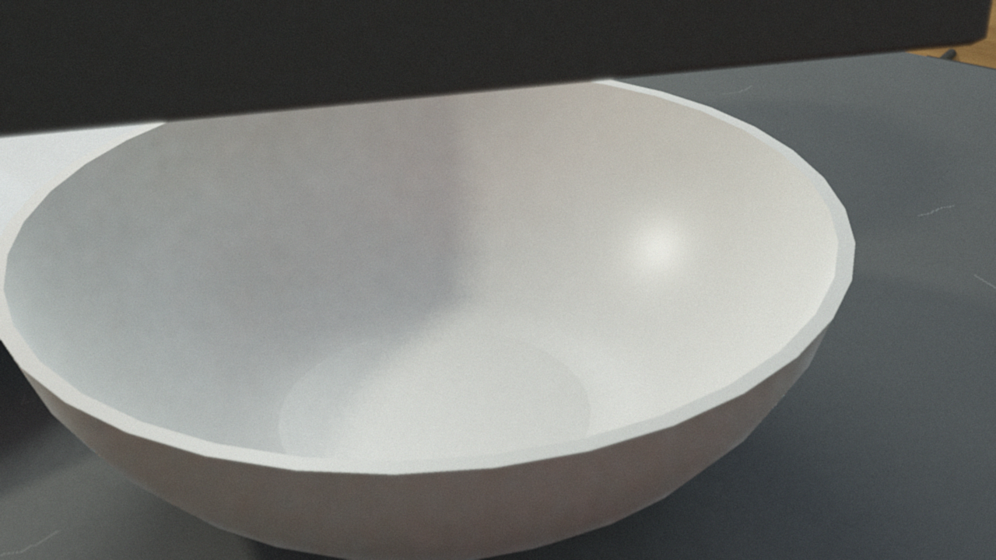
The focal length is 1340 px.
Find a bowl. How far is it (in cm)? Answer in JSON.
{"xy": [425, 311], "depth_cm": 31.5}
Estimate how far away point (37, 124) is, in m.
0.11
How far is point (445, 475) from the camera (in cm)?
19.0
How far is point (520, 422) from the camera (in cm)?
27.7
